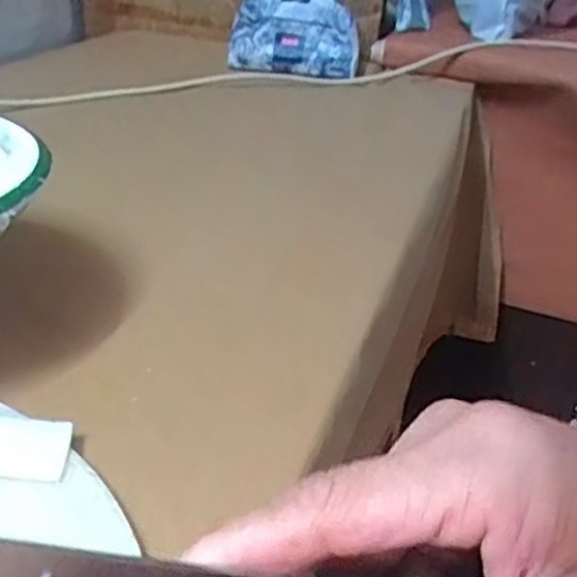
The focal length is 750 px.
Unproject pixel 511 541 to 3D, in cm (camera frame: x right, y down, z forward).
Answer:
(4.4, 5.0, 14.9)

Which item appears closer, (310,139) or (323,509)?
(323,509)

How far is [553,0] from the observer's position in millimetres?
1152

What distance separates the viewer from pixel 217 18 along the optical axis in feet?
4.032

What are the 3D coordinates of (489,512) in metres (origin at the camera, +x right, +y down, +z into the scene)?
(0.039, 0.044, 0.149)

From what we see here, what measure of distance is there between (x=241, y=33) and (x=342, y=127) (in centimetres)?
19.7

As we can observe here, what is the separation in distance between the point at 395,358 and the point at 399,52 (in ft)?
1.551

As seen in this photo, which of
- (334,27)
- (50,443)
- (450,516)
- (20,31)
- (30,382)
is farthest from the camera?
(20,31)

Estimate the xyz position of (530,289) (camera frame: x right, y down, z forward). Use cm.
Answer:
(38.3, 0.1, 120.8)

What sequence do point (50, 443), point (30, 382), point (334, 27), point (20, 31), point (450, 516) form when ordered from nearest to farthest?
point (450, 516)
point (50, 443)
point (30, 382)
point (334, 27)
point (20, 31)

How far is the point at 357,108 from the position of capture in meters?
1.089

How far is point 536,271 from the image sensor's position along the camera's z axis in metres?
1.196

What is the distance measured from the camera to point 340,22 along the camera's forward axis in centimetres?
105.1

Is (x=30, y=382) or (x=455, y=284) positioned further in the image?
(x=455, y=284)

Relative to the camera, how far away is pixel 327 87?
105.0cm

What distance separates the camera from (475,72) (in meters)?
1.061

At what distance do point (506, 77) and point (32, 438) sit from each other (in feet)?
2.957

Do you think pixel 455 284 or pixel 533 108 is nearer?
pixel 533 108

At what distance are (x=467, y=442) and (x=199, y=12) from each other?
1.194 m

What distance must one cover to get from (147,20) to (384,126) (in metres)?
0.454

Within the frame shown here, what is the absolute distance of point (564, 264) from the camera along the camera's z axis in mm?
1186

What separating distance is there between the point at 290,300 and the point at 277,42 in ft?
1.436

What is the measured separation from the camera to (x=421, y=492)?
0.150 meters
